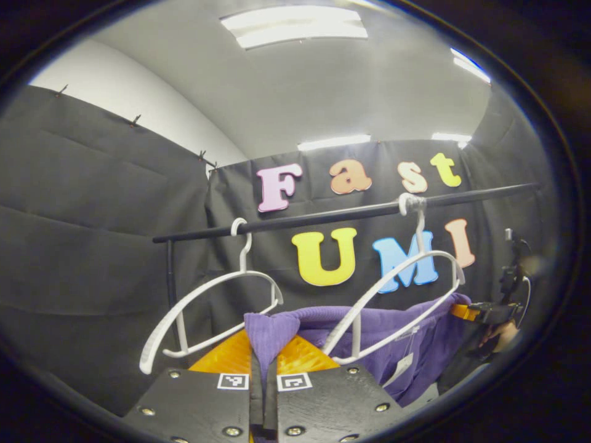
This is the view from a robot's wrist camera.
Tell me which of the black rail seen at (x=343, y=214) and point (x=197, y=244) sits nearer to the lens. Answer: black rail seen at (x=343, y=214)
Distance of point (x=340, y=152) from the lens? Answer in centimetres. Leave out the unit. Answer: 115.0
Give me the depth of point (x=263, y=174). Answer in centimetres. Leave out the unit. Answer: 121.0
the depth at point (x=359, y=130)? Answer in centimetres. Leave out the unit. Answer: 256.3
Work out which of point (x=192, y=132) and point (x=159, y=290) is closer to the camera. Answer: point (x=159, y=290)
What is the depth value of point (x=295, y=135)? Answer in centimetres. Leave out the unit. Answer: 275.2
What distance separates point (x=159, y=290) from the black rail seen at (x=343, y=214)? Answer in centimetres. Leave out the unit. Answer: 89.9
